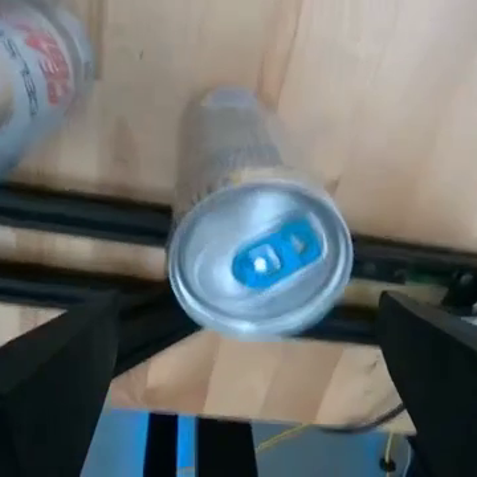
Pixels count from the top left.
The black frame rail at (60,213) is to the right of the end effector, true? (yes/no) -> No
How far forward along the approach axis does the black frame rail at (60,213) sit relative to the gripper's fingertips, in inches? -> 5.5in
